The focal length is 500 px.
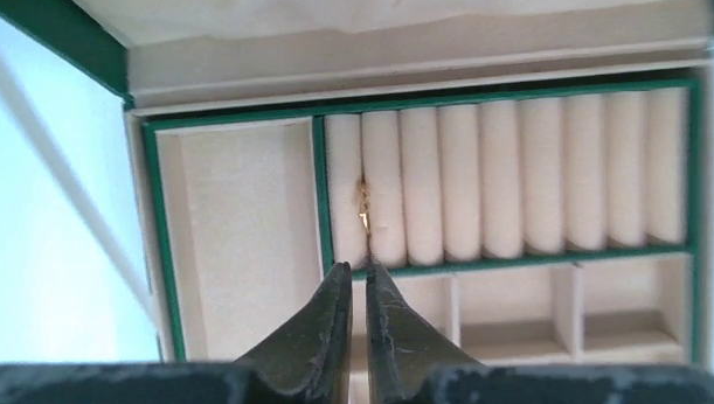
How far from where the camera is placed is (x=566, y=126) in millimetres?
197

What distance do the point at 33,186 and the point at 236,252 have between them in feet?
0.41

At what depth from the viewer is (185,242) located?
8.42 inches

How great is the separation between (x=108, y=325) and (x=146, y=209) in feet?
0.34

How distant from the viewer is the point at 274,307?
220mm

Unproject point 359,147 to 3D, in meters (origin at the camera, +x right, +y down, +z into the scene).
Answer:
(0.001, -0.022, 0.201)

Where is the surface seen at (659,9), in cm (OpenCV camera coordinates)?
(11.4, -7.2, 18.7)

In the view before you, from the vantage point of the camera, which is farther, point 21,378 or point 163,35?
point 163,35

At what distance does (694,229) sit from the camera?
19.7cm

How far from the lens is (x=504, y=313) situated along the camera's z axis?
0.22 m

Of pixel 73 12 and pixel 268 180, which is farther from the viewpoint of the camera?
pixel 268 180

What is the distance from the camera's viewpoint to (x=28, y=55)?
0.25 meters

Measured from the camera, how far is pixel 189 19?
0.17 m

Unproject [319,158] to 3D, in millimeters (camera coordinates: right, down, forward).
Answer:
(-15, -17, 198)

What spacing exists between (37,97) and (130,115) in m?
0.10

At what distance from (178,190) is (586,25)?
0.570ft

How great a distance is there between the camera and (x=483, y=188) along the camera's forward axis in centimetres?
20.1

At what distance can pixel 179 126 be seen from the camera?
0.644ft

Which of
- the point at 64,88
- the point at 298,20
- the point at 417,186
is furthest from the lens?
the point at 64,88

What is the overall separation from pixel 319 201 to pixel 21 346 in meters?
0.20

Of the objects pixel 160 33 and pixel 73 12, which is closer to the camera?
pixel 73 12

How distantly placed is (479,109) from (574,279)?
79 mm

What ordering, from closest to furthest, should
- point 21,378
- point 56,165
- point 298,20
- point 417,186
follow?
point 21,378, point 56,165, point 298,20, point 417,186
